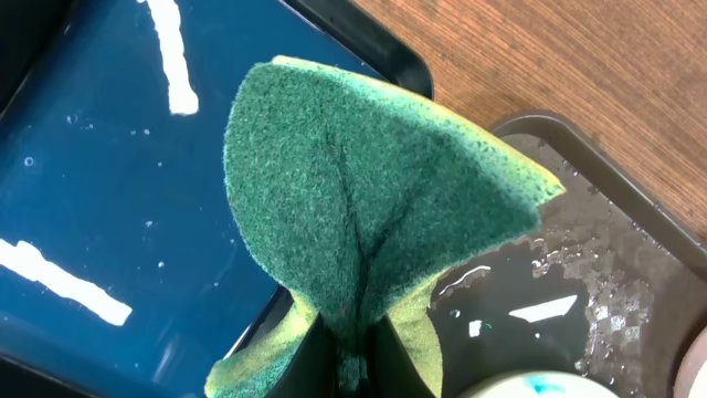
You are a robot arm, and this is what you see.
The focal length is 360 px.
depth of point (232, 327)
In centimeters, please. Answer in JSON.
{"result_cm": 22.3}
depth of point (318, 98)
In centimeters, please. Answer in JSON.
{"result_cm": 10.3}
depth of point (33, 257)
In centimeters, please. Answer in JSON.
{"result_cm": 19.9}
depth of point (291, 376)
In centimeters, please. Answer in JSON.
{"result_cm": 6.0}
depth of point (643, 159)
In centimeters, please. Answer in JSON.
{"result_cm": 25.5}
